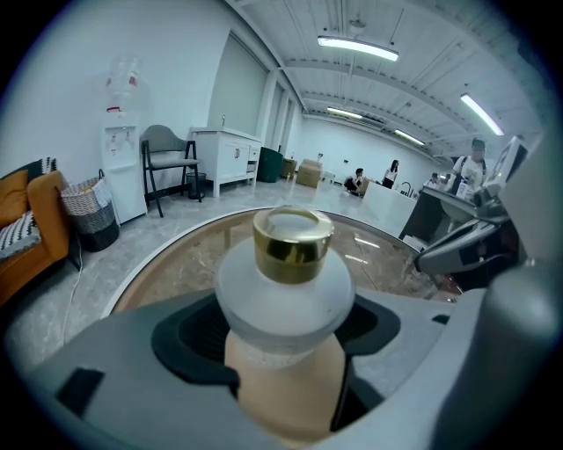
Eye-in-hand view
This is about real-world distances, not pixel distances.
**distance from the spot at (369, 201) to the spot at (225, 114)?**
About 3.38m.

**distance from the spot at (181, 114) to the spot at (360, 162)?**
About 5.79m.

**distance from the spot at (231, 141) to the spot at (361, 141)?**
About 5.32m.

